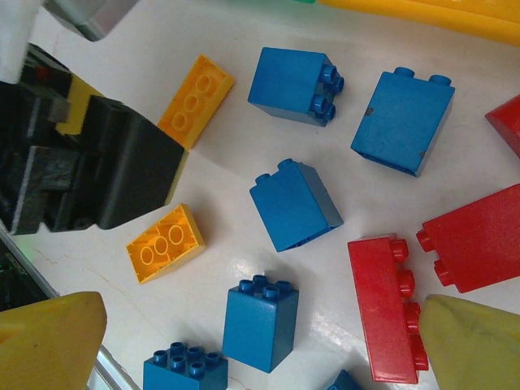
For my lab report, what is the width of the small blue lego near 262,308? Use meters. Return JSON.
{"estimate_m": 0.042}

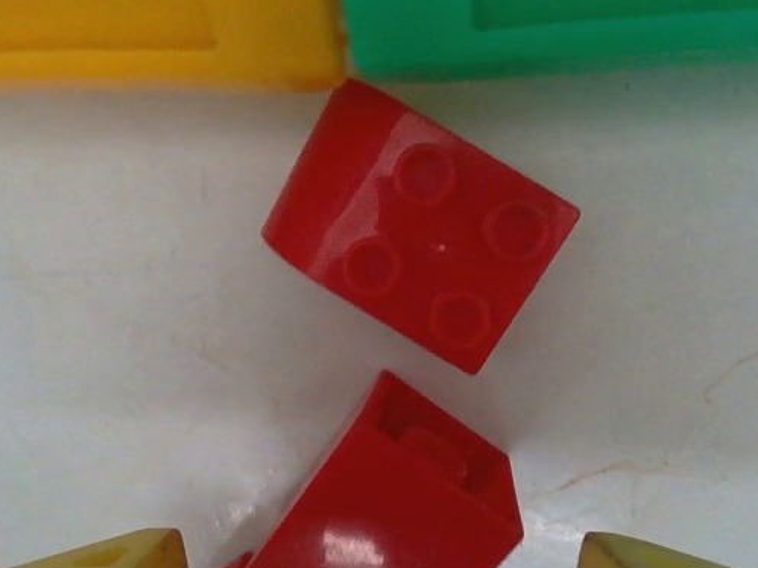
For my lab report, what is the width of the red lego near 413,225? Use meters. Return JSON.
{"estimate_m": 0.031}

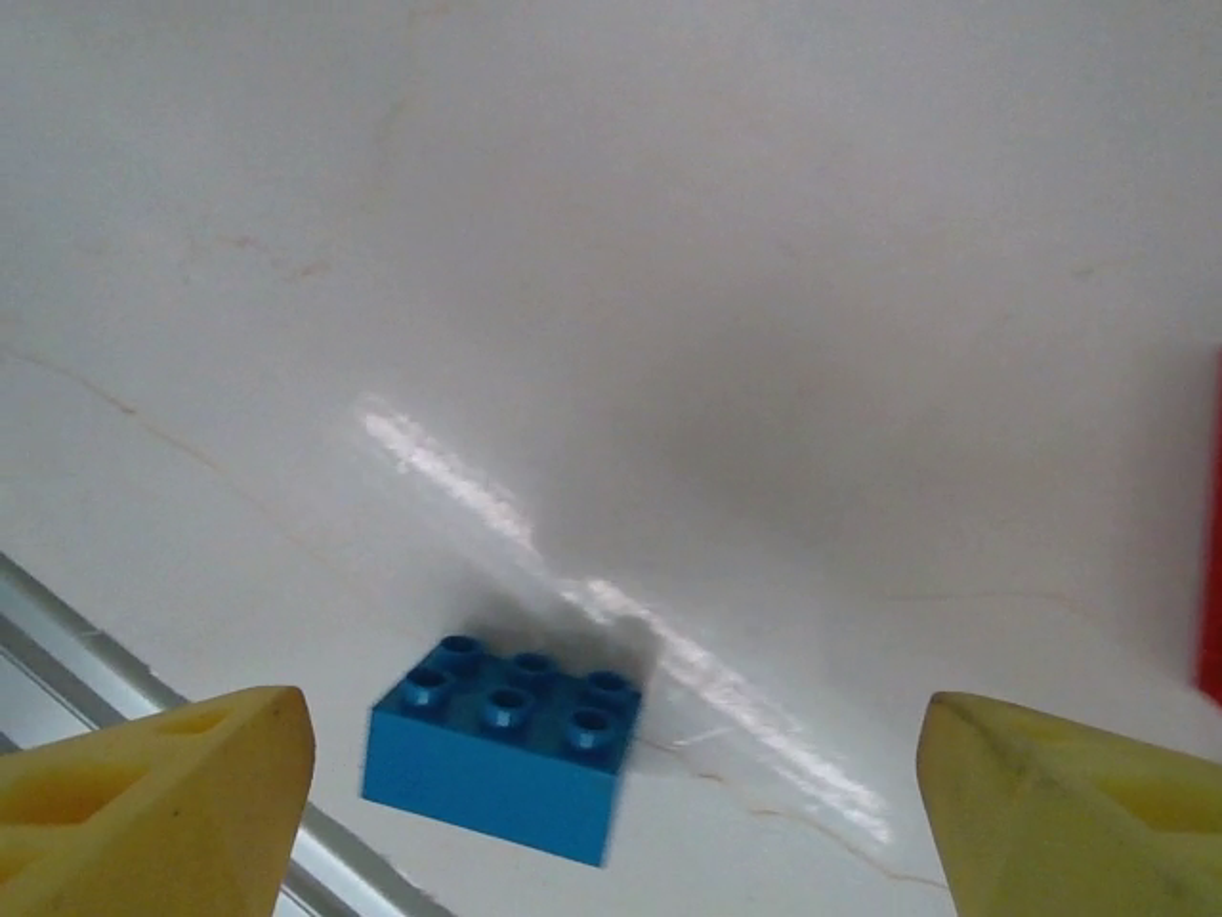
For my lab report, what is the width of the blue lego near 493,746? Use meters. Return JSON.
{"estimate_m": 0.047}

